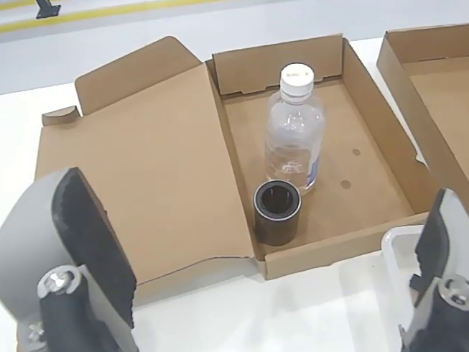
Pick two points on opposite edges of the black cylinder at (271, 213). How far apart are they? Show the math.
Real size ≈ 4.7 cm
Opposite edges: (254, 213), (299, 213)
Apparent size = 299 - 254 = 45 px
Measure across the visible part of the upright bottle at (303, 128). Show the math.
Real size ≈ 5.9 cm
Opposite edges: (266, 125), (324, 131)
Apparent size = sqrt((324 - 266)^2 + (131 - 125)^2) = 58 px
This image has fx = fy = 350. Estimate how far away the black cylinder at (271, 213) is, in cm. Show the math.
Depth = focal length * real size / apparent size = 350 * 4.7 / 45 = 36.6 cm
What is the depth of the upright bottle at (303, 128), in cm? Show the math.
Depth = focal length * real size / apparent size = 350 * 5.9 / 58 = 35.6 cm
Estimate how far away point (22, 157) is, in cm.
49.4
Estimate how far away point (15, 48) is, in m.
2.018
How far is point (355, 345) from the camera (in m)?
0.353
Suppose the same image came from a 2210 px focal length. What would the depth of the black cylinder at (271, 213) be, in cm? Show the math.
Depth = focal length * real size / apparent size = 2210 * 4.7 / 45 = 230.8 cm
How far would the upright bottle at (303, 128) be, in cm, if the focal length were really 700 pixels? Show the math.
Depth = focal length * real size / apparent size = 700 * 5.9 / 58 = 71.2 cm
